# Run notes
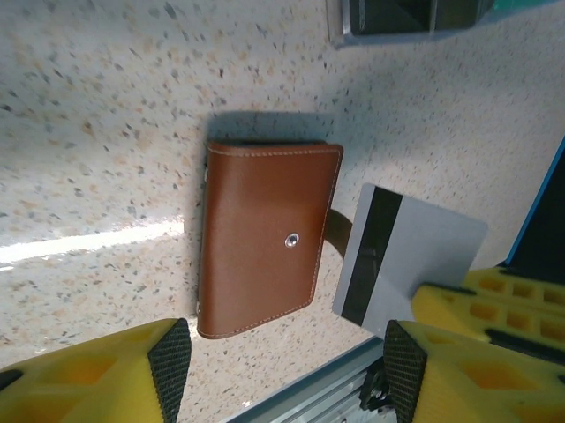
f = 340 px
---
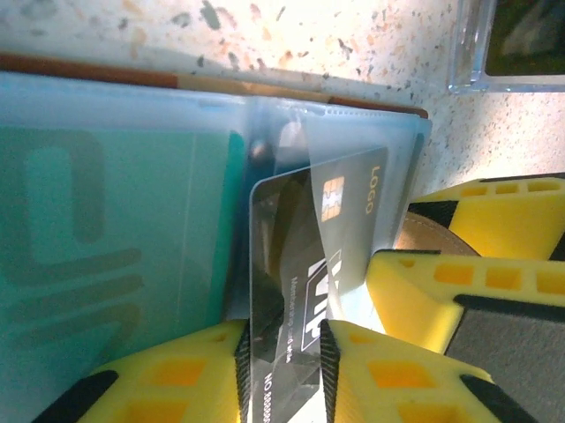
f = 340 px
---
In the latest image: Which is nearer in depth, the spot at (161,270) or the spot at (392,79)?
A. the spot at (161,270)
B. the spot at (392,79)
A
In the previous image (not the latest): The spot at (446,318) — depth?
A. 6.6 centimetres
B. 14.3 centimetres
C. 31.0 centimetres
B
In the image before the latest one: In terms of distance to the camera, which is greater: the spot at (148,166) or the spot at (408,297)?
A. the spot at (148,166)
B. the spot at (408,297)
B
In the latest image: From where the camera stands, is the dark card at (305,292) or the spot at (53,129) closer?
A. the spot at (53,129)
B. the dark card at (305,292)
A
